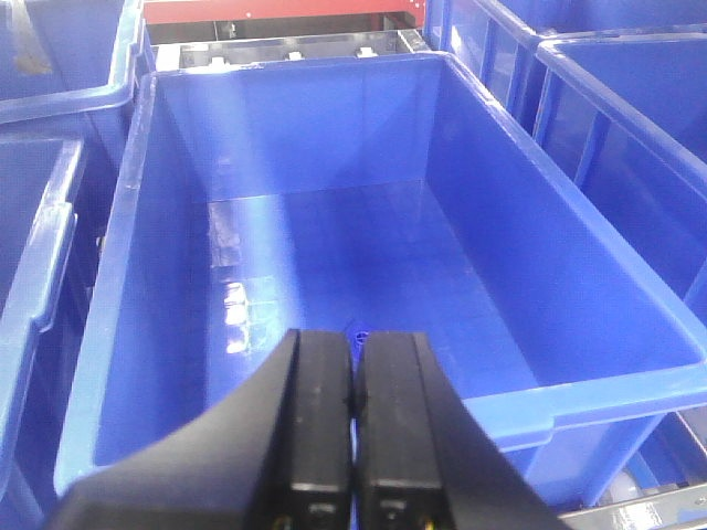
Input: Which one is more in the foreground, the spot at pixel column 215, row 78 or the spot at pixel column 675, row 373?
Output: spot at pixel column 675, row 373
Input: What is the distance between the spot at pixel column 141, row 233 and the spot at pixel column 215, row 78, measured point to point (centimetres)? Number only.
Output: 25.4
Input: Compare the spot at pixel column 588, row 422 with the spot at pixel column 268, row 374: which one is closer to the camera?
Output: spot at pixel column 268, row 374
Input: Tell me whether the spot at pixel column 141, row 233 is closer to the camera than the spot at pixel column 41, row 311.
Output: no
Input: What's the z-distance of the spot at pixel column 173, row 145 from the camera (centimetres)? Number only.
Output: 60.8
